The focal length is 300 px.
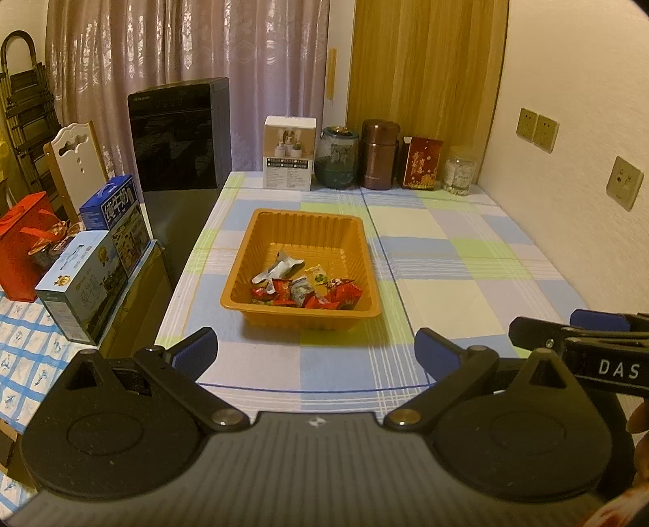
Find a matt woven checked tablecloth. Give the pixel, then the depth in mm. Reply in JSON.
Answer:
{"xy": [466, 259], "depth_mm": 610}

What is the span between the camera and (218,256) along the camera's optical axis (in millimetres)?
571

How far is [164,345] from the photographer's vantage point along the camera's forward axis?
1.283 ft

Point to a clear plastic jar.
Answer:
(459, 169)

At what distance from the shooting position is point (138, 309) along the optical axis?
0.909 meters

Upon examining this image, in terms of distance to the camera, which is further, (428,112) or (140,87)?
(140,87)

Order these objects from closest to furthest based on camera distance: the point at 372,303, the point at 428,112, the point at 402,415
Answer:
the point at 402,415
the point at 372,303
the point at 428,112

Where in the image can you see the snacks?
(304, 290)

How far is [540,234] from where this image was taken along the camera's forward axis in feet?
2.182

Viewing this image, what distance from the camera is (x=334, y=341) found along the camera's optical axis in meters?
0.428

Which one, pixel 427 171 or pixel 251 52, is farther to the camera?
pixel 251 52

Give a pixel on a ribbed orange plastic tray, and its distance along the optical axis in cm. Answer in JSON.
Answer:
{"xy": [302, 226], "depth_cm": 60.0}

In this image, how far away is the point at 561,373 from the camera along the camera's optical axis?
63mm

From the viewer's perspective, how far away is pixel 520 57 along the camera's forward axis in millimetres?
618

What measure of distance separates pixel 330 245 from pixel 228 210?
27.5 centimetres

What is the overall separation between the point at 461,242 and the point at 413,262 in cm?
17.1

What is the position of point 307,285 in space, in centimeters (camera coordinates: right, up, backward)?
(-1.3, -4.8, -48.9)

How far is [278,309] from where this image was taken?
15.16 inches

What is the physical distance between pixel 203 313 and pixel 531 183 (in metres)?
0.886

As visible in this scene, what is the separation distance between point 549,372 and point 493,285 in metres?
0.555

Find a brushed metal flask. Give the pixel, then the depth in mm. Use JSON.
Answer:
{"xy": [379, 154], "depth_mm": 808}

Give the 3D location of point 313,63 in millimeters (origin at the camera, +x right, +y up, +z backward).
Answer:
(-12, 1040, -1404)

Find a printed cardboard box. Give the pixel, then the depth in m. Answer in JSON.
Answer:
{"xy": [289, 153], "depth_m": 0.759}
